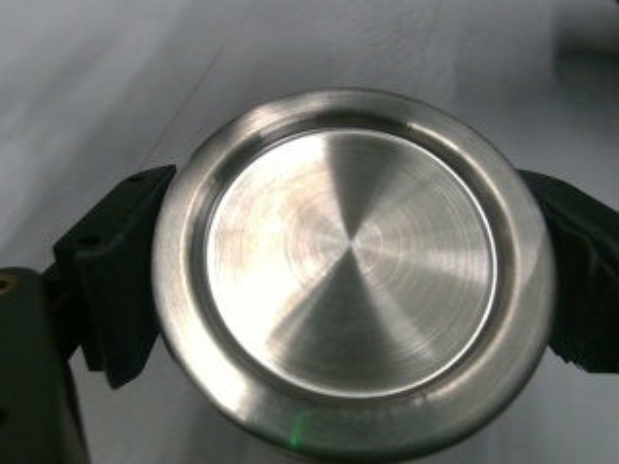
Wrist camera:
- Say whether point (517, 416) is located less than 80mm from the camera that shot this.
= no
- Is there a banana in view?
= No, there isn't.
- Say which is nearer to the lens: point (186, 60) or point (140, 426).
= point (140, 426)
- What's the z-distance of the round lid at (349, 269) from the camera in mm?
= 75
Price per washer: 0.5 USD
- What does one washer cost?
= One washer costs 0.5 USD.
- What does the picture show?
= A round, shiny brushed-metal object is held between two black gripper fingers above a pale grey surface.
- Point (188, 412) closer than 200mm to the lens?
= yes
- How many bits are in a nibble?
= Four bits.
